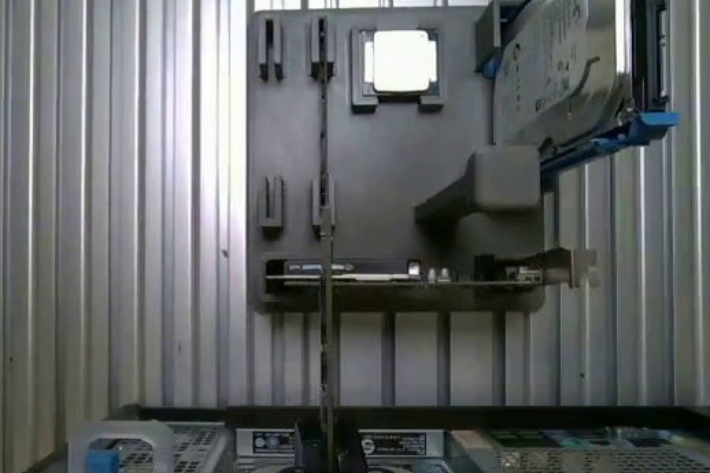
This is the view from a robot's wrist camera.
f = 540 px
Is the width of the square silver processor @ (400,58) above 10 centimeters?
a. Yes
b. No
b. No
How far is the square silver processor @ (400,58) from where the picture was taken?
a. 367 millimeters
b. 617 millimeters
a. 367 millimeters
